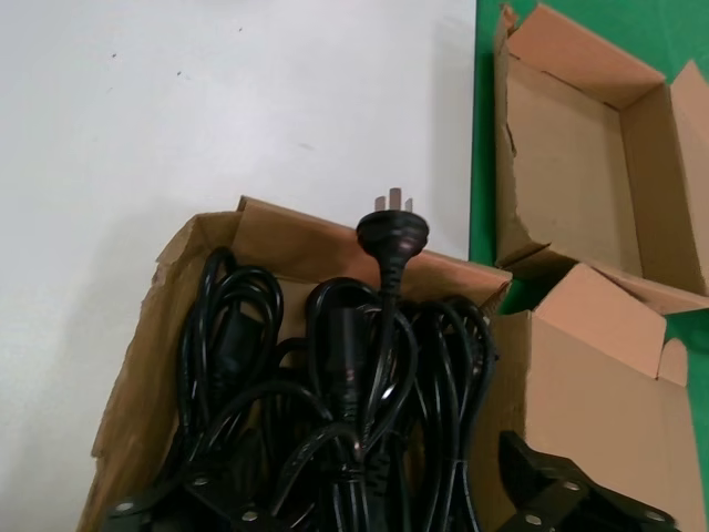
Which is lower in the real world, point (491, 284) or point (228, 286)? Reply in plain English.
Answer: It's point (228, 286).
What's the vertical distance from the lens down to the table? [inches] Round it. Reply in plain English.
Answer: It's 10 inches up.
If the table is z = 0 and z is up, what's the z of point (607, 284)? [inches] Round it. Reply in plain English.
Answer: It's 2 inches up.
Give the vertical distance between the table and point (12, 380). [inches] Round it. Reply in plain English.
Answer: It's 0 inches up.
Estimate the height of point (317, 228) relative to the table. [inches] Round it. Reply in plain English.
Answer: Its height is 2 inches.
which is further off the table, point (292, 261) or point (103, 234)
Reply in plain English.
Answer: Point (292, 261) is higher.
